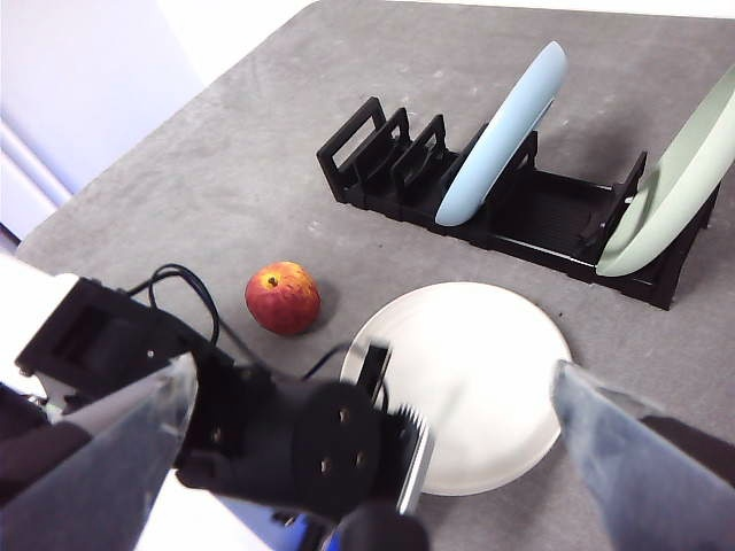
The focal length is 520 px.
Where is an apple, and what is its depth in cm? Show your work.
Pixel: (281, 295)
Edges: (259, 270), (308, 326)
Span in the image = sqrt((308 - 259)^2 + (326 - 270)^2) = 74 px
Actual span: about 7.7 cm
Distance from the camera = focal length * actual span / span in the image = 520 * 7.7 / 74 = 54.1 cm
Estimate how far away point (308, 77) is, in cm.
88.8
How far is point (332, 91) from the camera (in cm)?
84.2
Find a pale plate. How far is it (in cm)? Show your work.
Pixel: (476, 350)
Edges: (407, 294), (532, 466)
Span in the image = sqrt((532 - 407)^2 + (466 - 294)^2) = 213 px
Actual span: about 20.2 cm
Distance from the camera = focal length * actual span / span in the image = 520 * 20.2 / 213 = 49.3 cm
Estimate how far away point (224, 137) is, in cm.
83.8
